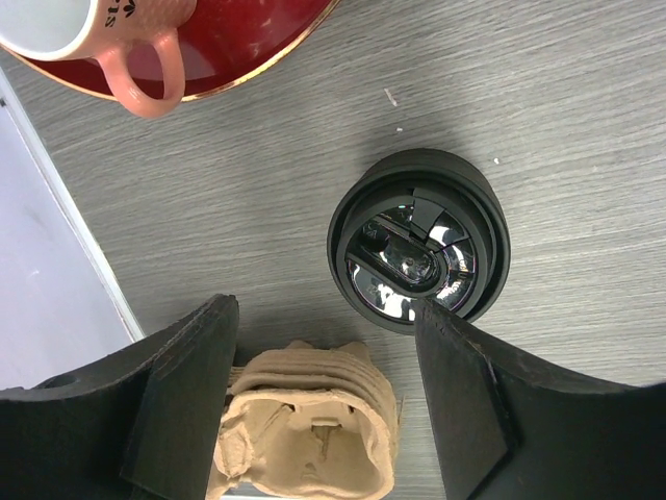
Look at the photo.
### How far do I need to slide sideways to line up with the cup near column 43, row 30 in cm? Reply in plain English.
Relative to the jaws, the side-to-side position of the cup near column 43, row 30 is 10.8 centimeters to the left.

### Please say if the red plate near column 232, row 39 is on the left or right of the tool. Reply in plain English.
With respect to the fingers, the red plate near column 232, row 39 is located on the left.

### From the fingertips, how far forward (along the gripper axis) is the red plate near column 232, row 39 in cm? Reply in plain English.
The forward offset of the red plate near column 232, row 39 from the gripper's fingertips along the tool axis is 15.3 centimeters.

### how far forward along the gripper's axis is the cup near column 43, row 30 relative to the finger tips
Measure in cm. Reply in plain English.
Moving straight along its axis, the tool tip reaches the level of the cup near column 43, row 30 after 8.4 centimeters.

